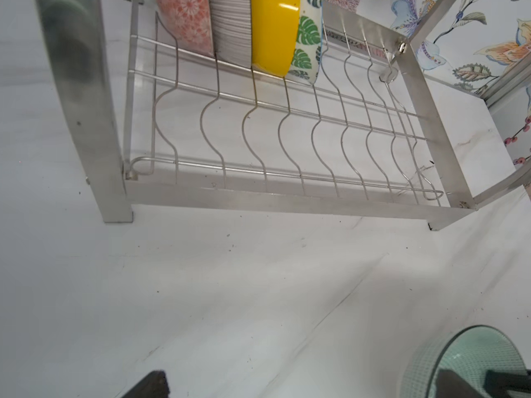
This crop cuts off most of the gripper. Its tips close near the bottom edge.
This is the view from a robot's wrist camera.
how far do my fingers have to go to hit the leaf-print bowl @ (305, 65), each way
(A) 0.2 cm right; 10.1 cm down; 26.6 cm forward (B) 0.2 cm right; 10.1 cm up; 26.6 cm forward

(B) 0.2 cm right; 10.1 cm up; 26.6 cm forward

Alignment to the pink bowl @ (184, 8), two components please: lateral and vertical.
(A) 9.7 cm left; 13.7 cm down (B) 9.7 cm right; 13.7 cm down (C) 9.7 cm left; 13.7 cm up (D) 9.7 cm right; 13.7 cm up

(C) 9.7 cm left; 13.7 cm up

Give the two-axis move, ignoring depth, that centers the gripper on the glossy yellow bowl @ (269, 52).
(A) 3.2 cm left; 11.2 cm down (B) 3.2 cm left; 11.2 cm up (C) 3.2 cm right; 11.2 cm up (D) 3.2 cm right; 11.2 cm down

(B) 3.2 cm left; 11.2 cm up

What's the approach-axis offset to the pink bowl @ (184, 8) from the fingertips?
(A) 10.6 cm (B) 21.6 cm (C) 15.1 cm

(B) 21.6 cm

Would a 16 cm advance of the TCP along its approach vector fall short of the glossy yellow bowl @ (269, 52)?
(A) Yes (B) No

(A) Yes

